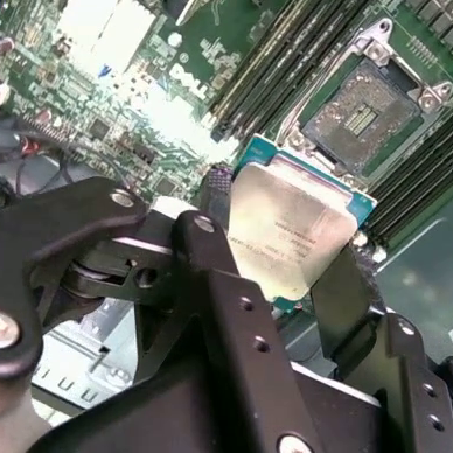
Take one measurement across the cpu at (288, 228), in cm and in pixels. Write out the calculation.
Real size ≈ 4.1 cm
Edge pixels: (230, 193), (335, 257)
Apparent size = √((335 - 230)² + (257 - 193)²) = 123 px
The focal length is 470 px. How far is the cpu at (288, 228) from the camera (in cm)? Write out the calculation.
Distance from the camera = focal length · real size / apparent size = 470 · 4.1 / 123 = 15.7 cm
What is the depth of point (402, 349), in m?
0.110
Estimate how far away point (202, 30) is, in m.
0.275
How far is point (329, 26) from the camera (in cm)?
26.9
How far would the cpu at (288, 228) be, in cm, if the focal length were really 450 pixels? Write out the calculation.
Distance from the camera = focal length · real size / apparent size = 450 · 4.1 / 123 = 15.0 cm
